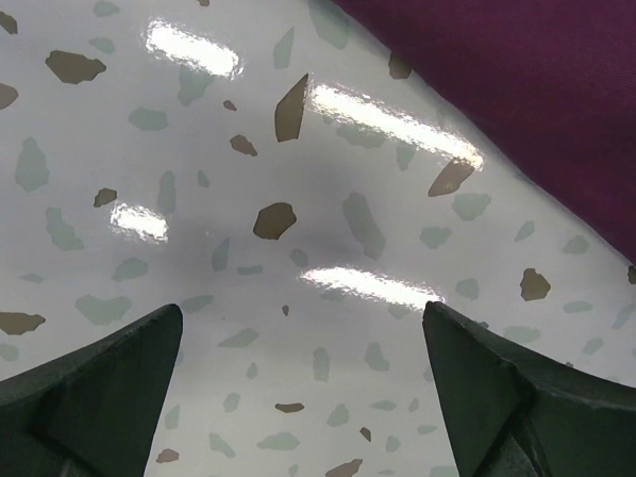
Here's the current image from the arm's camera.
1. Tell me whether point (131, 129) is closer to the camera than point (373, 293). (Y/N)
Y
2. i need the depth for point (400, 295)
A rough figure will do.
approximately 0.19 m
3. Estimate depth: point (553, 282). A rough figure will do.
approximately 0.20 m
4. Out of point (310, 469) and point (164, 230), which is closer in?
point (164, 230)
